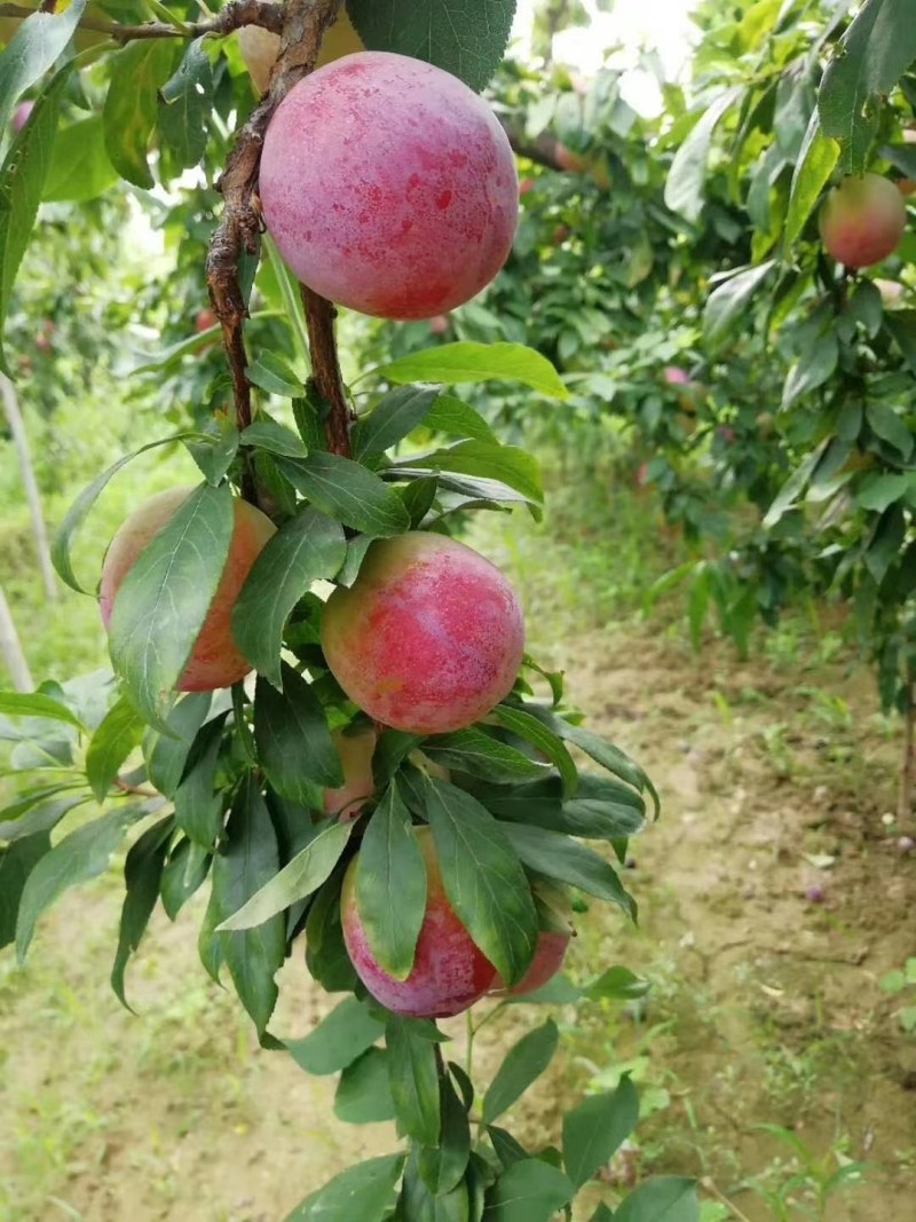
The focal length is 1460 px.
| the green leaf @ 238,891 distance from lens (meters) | 0.434 |
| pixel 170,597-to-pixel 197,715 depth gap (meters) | 0.095 |
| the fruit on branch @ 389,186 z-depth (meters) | 0.333 |
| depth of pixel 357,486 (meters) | 0.370 |
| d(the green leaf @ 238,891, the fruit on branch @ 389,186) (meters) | 0.213 |
